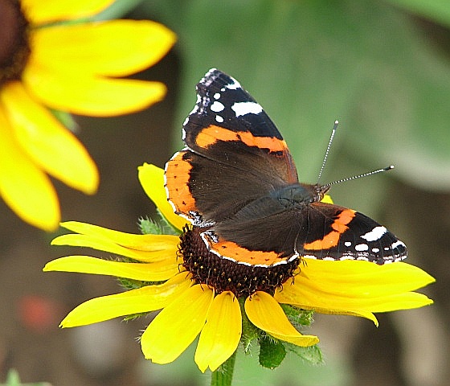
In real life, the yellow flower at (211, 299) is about 7 cm long.
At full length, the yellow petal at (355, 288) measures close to 3 cm.
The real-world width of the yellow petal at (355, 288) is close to 1 cm.
